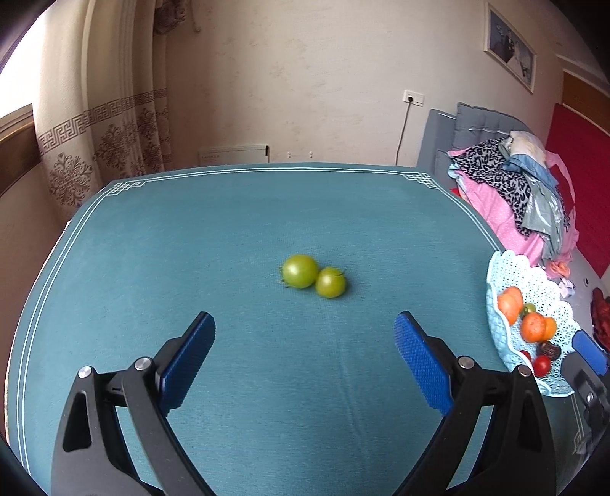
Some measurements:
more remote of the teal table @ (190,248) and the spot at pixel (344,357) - The teal table @ (190,248).
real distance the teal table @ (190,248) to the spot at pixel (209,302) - 8.4 centimetres.
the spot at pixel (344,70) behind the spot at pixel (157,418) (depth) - 103.0 centimetres.
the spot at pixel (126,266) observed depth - 22.0 centimetres.
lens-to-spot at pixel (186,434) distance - 11.8 centimetres.
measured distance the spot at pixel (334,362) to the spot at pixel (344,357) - 1.0 centimetres.
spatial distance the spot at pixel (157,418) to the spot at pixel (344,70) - 153.9 centimetres.
